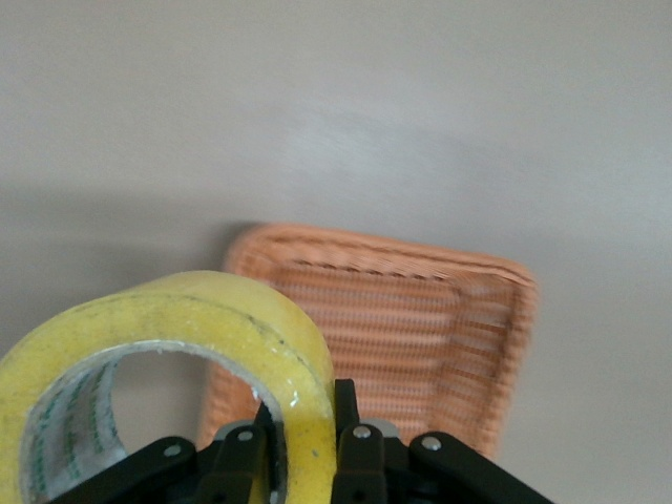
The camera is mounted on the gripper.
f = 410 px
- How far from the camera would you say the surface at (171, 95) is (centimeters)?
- The camera is 28.9 centimeters from the surface at (171, 95).
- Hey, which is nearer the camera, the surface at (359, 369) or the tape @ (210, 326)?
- The tape @ (210, 326) sits closer.
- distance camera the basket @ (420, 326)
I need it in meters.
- Maybe 0.366 meters.
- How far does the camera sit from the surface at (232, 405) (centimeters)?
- Approximately 29.5 centimeters.
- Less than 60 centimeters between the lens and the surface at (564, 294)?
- yes
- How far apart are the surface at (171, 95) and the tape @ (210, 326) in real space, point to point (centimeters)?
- Best guess: 23.2 centimeters.
